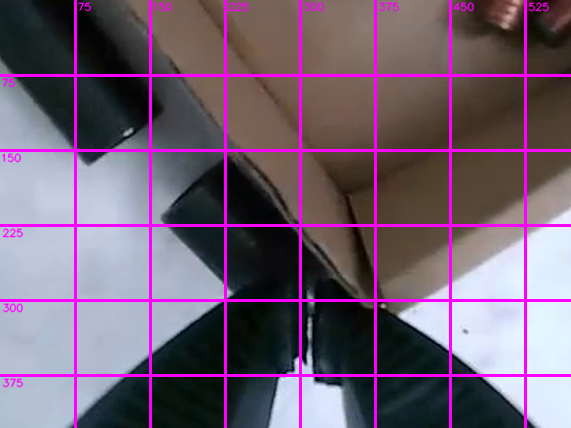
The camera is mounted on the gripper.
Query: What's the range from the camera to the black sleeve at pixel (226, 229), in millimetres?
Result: 142 mm
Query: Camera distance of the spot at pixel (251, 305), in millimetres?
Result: 125 mm
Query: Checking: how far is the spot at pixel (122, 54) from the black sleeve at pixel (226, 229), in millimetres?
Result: 41 mm
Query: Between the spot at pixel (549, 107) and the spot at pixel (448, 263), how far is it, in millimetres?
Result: 42 mm
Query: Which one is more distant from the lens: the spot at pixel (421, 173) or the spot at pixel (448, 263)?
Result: The spot at pixel (421, 173)
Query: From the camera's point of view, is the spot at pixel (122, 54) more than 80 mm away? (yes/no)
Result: Yes
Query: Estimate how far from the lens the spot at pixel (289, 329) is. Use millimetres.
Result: 126 mm
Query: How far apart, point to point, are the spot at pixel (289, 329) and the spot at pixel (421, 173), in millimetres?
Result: 46 mm
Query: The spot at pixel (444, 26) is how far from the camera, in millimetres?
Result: 141 mm
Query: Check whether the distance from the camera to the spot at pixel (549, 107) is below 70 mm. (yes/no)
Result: No
